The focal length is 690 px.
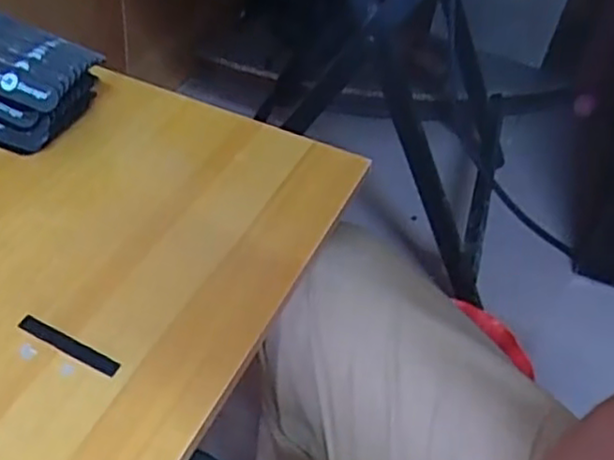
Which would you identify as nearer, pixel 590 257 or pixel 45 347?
pixel 45 347

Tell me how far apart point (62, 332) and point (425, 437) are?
24.1cm

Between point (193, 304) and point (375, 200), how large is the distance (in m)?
0.831

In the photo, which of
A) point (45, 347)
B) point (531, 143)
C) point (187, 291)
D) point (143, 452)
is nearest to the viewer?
point (143, 452)

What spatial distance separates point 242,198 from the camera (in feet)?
1.731

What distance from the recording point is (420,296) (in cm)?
50.7

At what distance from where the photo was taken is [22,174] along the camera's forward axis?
0.492m

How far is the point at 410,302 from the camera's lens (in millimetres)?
497

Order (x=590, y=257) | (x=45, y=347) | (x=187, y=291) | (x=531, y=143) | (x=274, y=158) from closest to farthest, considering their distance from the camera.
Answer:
(x=45, y=347) → (x=187, y=291) → (x=274, y=158) → (x=590, y=257) → (x=531, y=143)

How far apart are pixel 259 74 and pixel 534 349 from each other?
2.524ft

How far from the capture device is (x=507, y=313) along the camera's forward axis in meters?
1.280

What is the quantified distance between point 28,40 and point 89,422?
30.6cm

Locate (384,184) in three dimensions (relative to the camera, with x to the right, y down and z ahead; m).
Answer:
(0.138, -0.082, 1.247)

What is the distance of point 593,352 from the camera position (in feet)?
4.321

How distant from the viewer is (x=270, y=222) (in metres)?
0.500

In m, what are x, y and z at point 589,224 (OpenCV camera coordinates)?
(0.476, -0.010, 1.214)

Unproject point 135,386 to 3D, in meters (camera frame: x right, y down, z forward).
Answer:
(-0.098, 0.090, 0.390)

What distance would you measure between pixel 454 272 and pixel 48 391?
2.519 feet

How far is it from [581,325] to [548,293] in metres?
0.096

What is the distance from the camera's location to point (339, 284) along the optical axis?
494 millimetres

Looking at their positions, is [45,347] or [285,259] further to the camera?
[285,259]

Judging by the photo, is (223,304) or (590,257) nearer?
(223,304)

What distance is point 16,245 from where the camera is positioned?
1.485 ft
